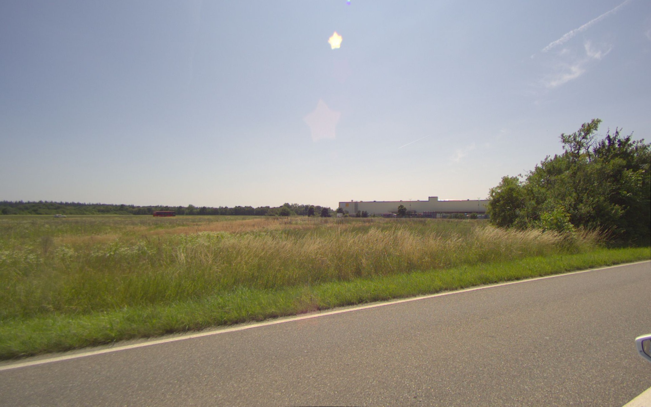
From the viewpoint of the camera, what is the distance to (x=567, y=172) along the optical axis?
723 inches

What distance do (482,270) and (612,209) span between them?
13.4 metres

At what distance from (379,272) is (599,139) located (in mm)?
20275

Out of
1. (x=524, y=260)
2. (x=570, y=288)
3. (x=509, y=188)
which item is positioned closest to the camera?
(x=570, y=288)

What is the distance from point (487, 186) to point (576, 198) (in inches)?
286

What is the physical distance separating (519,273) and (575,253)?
474 cm

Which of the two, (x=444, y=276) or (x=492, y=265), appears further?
(x=492, y=265)

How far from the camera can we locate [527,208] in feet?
68.8

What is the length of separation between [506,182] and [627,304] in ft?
67.0

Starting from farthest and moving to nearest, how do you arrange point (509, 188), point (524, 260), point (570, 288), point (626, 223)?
point (509, 188)
point (626, 223)
point (524, 260)
point (570, 288)

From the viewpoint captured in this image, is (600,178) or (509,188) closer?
(600,178)

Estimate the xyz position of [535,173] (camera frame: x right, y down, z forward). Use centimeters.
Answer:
(1423, -217, 2293)

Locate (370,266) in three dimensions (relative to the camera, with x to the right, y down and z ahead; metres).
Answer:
(1.15, 1.55, 8.97)

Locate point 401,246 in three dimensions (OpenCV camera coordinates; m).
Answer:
(2.07, 1.08, 9.35)

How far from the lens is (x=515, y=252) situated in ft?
39.5

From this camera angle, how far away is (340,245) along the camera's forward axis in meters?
8.23

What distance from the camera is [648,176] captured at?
67.4 feet

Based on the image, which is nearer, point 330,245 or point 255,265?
point 255,265

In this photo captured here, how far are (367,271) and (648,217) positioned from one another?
21.4 meters

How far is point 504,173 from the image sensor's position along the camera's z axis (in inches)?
948

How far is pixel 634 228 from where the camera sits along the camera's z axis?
1746 centimetres

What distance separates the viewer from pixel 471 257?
10.6 metres

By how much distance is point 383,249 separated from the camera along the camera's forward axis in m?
8.85
